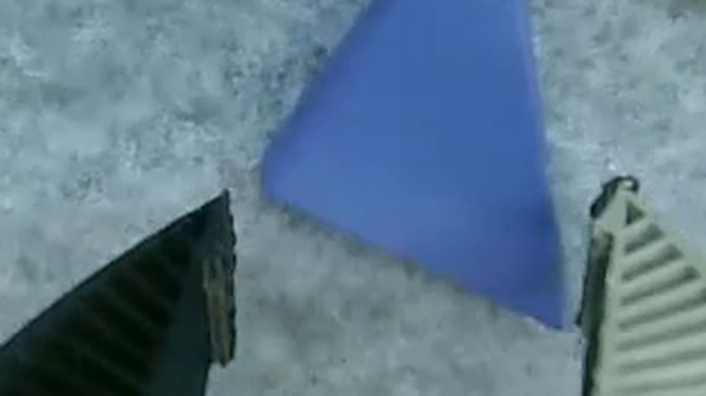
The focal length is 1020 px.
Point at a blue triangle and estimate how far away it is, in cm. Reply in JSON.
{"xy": [440, 105], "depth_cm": 11.7}
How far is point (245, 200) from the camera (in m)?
0.134
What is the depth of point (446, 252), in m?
0.129
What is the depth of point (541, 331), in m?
0.146
